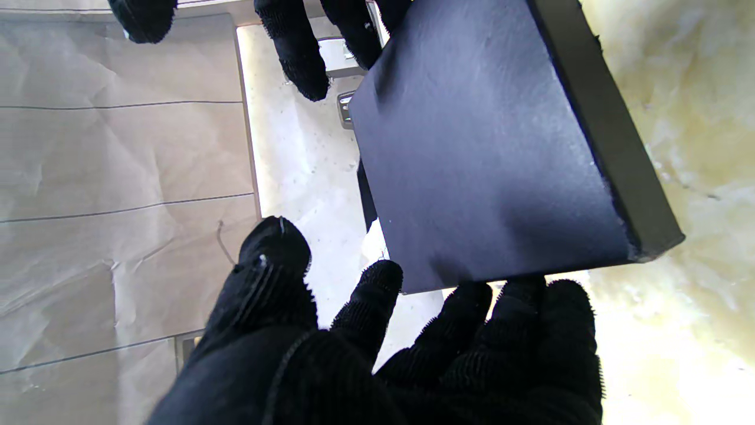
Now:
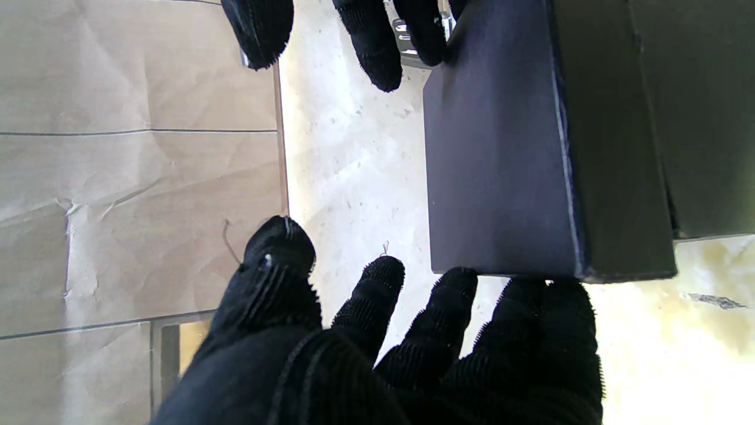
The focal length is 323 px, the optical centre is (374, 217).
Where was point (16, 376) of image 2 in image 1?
[88, 382]
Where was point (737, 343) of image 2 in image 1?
hidden
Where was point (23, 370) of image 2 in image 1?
[92, 377]
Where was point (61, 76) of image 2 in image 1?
[97, 171]
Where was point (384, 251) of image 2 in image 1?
[338, 273]
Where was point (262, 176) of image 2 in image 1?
[245, 228]
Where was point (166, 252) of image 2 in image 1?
[181, 289]
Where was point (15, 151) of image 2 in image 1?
[71, 229]
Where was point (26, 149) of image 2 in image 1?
[79, 226]
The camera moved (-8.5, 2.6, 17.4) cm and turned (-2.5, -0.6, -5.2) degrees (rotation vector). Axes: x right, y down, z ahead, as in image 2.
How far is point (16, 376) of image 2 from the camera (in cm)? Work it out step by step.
Match in image 1: (88, 382)
Lens distortion: too large to triangulate
Depth by eye ≈ 30.8 cm
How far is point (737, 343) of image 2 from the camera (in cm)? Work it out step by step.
Match in image 1: hidden, so can't triangulate
Depth by eye ≈ 21.1 cm
